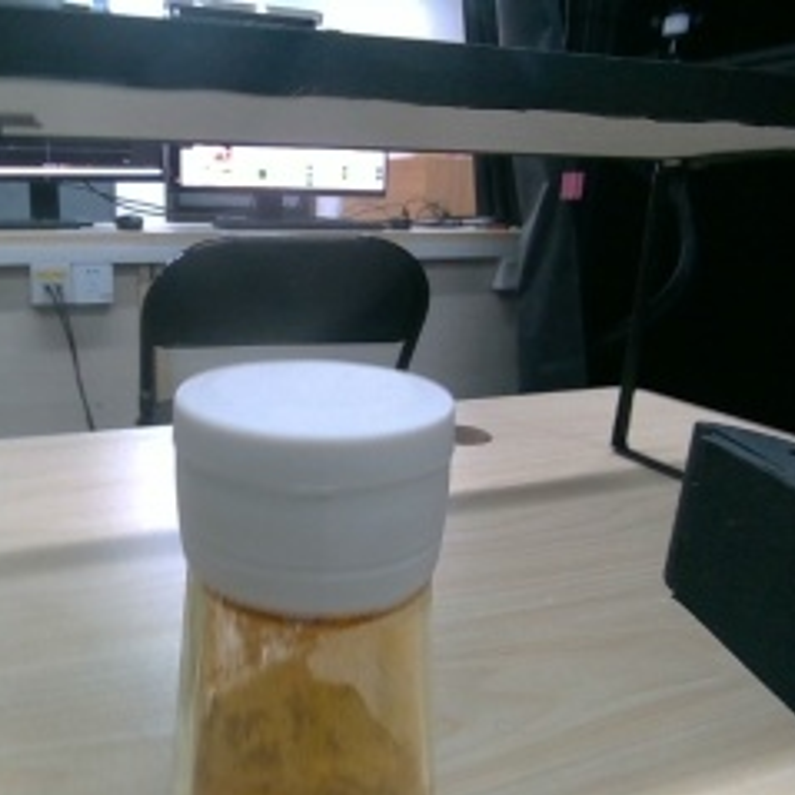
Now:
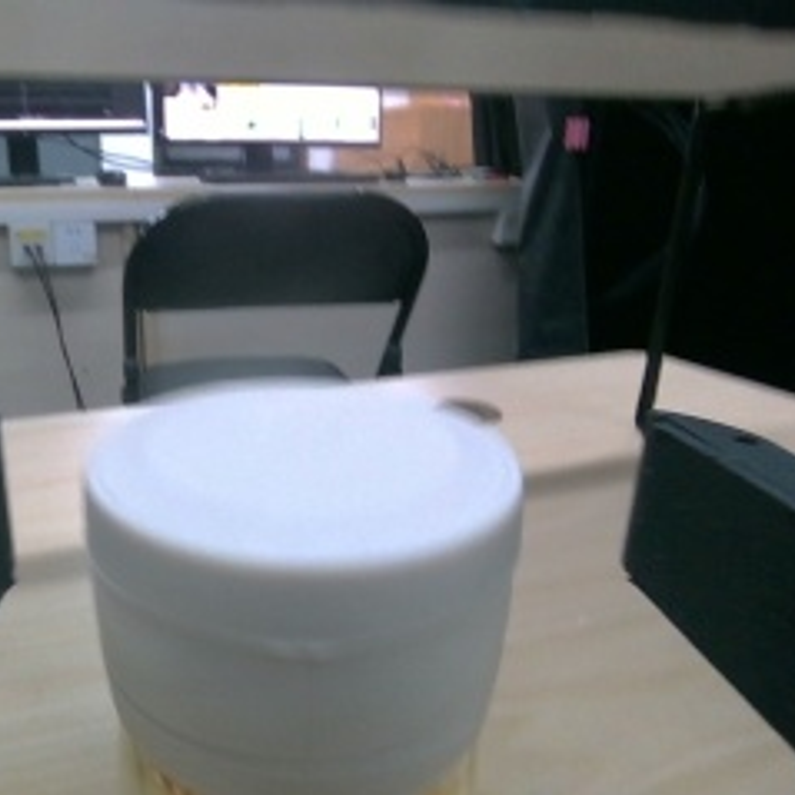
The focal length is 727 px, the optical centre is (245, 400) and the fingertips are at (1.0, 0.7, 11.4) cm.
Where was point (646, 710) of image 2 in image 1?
[598, 665]
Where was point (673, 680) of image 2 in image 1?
[623, 644]
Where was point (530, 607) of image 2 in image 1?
[505, 589]
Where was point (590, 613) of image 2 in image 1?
[557, 595]
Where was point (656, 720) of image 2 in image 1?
[606, 672]
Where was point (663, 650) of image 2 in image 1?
[619, 623]
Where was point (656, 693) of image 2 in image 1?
[608, 654]
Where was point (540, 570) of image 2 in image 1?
[516, 561]
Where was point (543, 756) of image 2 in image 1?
[506, 696]
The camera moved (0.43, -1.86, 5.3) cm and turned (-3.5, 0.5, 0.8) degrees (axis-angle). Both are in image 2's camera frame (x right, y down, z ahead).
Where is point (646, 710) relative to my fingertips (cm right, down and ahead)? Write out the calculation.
Same point in image 1: (598, 665)
Lens distortion: small
Without the rotation = (598, 665) rotated by (3.5, -0.5, -0.8) degrees = (587, 610)
Disparity in y = 610 - 710 = -100 px
Pixels from centre = 610 - 400 = 210 px
Depth = (focal length · move down - pixels from centre · move ahead) / disparity = (727 · (-1.86) - 210 · 5.3) / (-100) = (-1352.22 - 1113) / (-100) = -2465.22 / (-100) = 24.7 cm
Right of the camera ≈ 13.8 cm
Down from the camera ≈ 10.6 cm
From the fingertips = (right, down, depth) - fingertips = (13.8, 10.6, 24.7) - (1.0, 0.7, 11.4) = (12.8, 9.9, 13.3) cm
Between the fingers? no
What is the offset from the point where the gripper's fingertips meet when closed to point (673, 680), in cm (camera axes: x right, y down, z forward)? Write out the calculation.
Same point in image 1: (623, 644)
Lens distortion: small
Without the rotation = (623, 644) rotated by (3.5, -0.5, -0.8) degrees = (611, 589)
Disparity in y = 589 - 680 = -91 px
Pixels from centre = 589 - 400 = 189 px
Depth = (focal length · move down - pixels from centre · move ahead) / disparity = (727 · (-1.86) - 189 · 5.3) / (-91) = (-1352.22 - 1001.7) / (-91) = -2353.92 / (-91) = 25.9 cm
Right of the camera ≈ 15.5 cm
Down from the camera ≈ 10.1 cm
From the fingertips = (right, down, depth) - fingertips = (15.5, 10.1, 25.9) - (1.0, 0.7, 11.4) = (14.5, 9.4, 14.5) cm
Between the fingers? no
